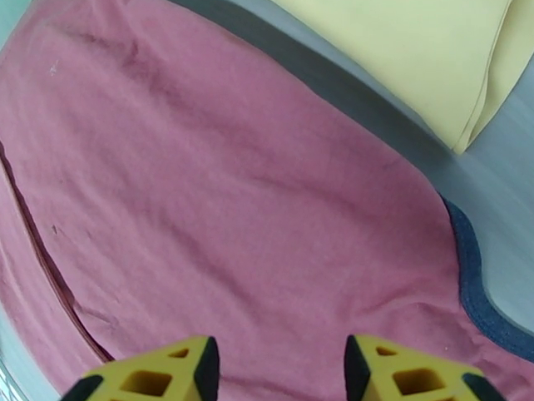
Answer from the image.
In image coordinates, is the tan cloth at (407, 13) located right or left of the maroon fabric at (207, 196)?
Right
If the robot picked up the tan cloth at (407, 13) and carried it over to the maroon fabric at (207, 196), would it move up or down in the image?
Down
